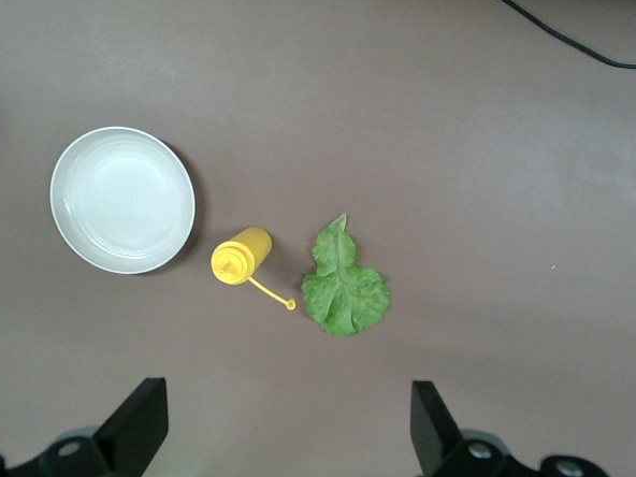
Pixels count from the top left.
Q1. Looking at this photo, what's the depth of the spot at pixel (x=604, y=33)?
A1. 524 millimeters

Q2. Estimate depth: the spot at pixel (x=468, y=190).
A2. 563 millimeters

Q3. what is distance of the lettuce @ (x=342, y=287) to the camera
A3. 575 millimeters

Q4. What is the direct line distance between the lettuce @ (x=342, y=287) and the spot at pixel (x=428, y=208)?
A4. 160 millimeters

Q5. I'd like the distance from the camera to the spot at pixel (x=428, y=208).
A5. 569 millimeters

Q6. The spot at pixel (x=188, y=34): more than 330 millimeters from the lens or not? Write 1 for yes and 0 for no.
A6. 1

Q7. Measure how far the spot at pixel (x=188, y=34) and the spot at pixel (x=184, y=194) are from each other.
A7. 210 millimeters

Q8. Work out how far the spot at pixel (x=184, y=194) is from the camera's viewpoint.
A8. 568 millimeters

